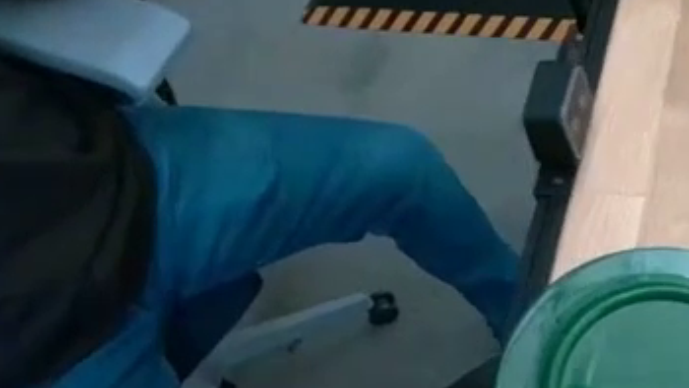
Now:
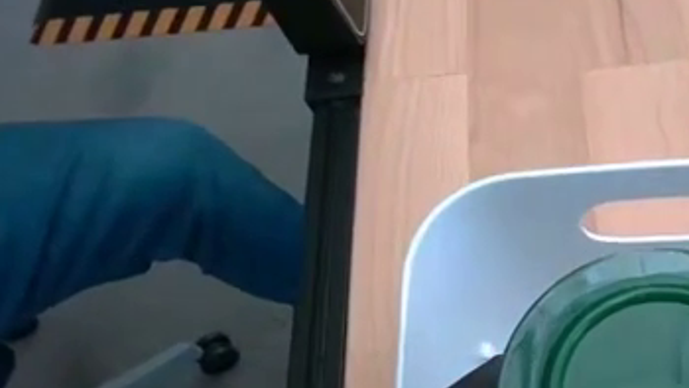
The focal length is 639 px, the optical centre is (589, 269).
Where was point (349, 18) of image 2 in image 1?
[575, 148]
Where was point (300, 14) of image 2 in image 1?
[543, 139]
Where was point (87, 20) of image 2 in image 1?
[343, 11]
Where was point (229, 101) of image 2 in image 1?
[436, 98]
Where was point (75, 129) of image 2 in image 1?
[342, 127]
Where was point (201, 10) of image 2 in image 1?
[431, 16]
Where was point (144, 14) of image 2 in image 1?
[386, 12]
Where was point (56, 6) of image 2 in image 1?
out of view
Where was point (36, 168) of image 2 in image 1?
[313, 154]
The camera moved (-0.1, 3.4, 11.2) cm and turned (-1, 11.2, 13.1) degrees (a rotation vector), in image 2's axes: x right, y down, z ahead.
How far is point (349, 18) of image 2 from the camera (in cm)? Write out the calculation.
Match in image 1: (575, 148)
Lens distortion: small
Without the rotation = (575, 148) rotated by (1, -11.2, -13.1) degrees = (419, 154)
Disparity in y = 154 − 18 = 136 px
Pixels from centre = 154 − 269 = -115 px
Depth = (focal length × move down − pixels from centre × move ahead) ÷ disparity = (639 × 3.4 − (-115) × 11.2) ÷ 136 = (2172.6 − (-1288)) ÷ 136 = 3460.6 ÷ 136 = 25.4 cm
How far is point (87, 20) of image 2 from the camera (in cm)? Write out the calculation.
Match in image 1: (343, 11)
Lens distortion: too large to triangulate
Depth ≈ 135.8 cm
